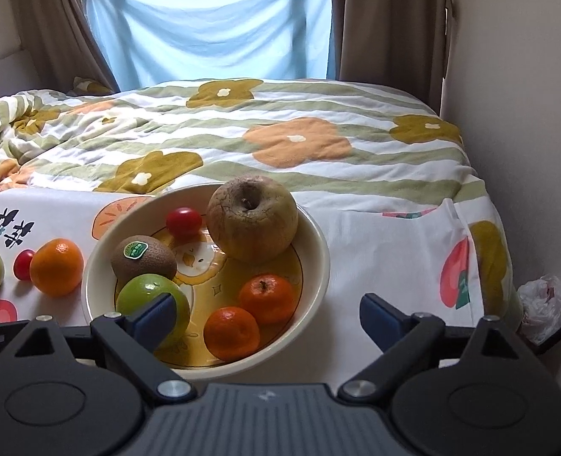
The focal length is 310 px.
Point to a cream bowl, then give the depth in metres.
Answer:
(317, 259), 0.241 metres

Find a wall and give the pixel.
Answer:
(537, 89)

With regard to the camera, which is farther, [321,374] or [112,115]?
[112,115]

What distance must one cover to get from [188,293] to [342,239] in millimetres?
148

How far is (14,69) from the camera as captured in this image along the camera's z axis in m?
1.061

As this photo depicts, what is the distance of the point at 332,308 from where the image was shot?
9.45 inches

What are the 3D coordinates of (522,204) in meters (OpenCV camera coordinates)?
(0.669, -0.060, 0.679)

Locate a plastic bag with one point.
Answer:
[544,307]

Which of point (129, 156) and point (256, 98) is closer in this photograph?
point (129, 156)

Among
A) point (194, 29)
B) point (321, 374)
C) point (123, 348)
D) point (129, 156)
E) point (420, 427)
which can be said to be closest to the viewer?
point (420, 427)

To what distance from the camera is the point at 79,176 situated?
783mm

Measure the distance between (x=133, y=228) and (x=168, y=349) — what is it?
12.9 centimetres

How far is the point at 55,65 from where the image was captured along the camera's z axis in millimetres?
1295

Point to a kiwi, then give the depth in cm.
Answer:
[143, 257], 22.5 cm

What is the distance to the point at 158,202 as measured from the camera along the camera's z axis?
0.968 ft

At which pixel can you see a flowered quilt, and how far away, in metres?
(220, 140), 0.825 metres

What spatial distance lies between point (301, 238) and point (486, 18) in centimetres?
105.7

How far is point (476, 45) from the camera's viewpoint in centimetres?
81.2

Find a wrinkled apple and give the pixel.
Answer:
(254, 216)

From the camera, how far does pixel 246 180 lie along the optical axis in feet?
0.817

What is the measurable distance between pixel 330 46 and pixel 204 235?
1331mm

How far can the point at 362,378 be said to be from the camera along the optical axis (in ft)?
0.206

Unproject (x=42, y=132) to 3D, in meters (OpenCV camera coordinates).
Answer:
(-0.948, -0.380, 0.954)
